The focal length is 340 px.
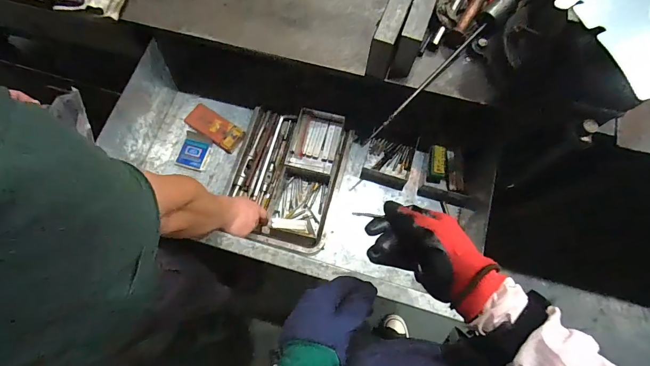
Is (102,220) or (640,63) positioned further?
(640,63)

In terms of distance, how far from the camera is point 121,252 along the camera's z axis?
10.34 inches

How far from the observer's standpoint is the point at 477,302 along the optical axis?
32.5 centimetres

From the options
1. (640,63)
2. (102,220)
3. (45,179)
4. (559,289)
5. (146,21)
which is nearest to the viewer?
(45,179)

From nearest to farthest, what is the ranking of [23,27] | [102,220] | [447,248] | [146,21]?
[102,220] < [447,248] < [146,21] < [23,27]

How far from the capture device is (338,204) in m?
0.796

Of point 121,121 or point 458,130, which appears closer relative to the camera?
point 121,121

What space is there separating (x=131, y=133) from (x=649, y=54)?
0.891m

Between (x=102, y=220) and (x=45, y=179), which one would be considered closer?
(x=45, y=179)

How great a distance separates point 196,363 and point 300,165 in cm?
88.5

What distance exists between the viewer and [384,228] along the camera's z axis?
1.284 feet

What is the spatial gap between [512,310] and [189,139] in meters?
0.755

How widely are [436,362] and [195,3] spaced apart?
2.539 feet

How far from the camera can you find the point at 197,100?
0.878m

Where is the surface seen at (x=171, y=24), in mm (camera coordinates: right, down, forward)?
(-315, -323, 693)

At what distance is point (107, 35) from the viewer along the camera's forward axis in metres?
0.869

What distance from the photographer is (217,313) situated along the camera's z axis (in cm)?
126.2

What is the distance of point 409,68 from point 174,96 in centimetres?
59.4

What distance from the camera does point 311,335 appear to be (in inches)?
14.23

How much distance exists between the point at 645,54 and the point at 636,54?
0.011 m

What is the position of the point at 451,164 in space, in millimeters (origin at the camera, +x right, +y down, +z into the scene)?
(297, -45, 798)

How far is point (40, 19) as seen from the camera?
893 mm

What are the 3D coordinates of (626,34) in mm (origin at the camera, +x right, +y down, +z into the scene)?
(363, -179, 408)
